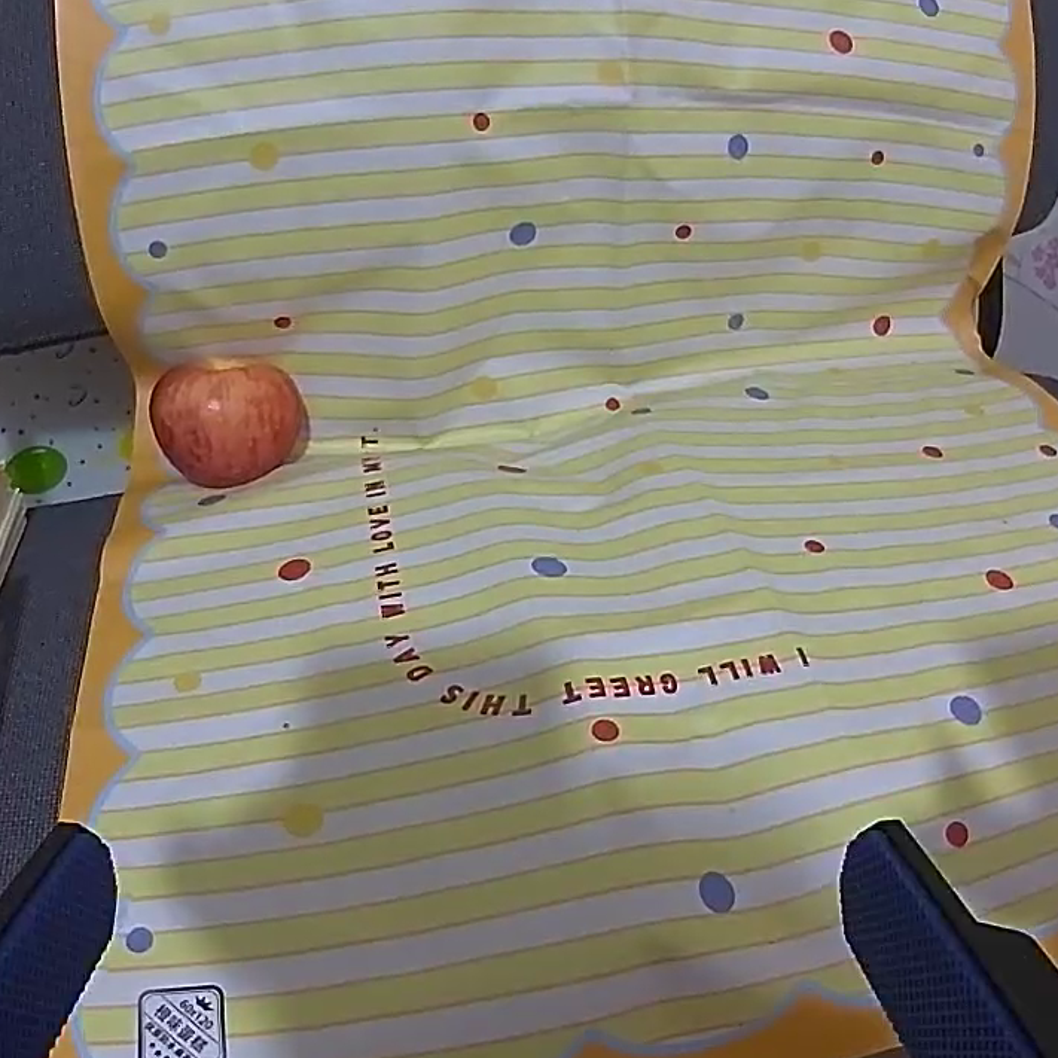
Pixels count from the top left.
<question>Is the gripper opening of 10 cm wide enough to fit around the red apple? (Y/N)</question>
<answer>Y.</answer>
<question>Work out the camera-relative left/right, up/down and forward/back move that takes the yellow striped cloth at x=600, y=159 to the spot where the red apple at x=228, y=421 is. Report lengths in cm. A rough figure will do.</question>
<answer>Left: 19 cm, then down: 14 cm, then forward: 0 cm.</answer>
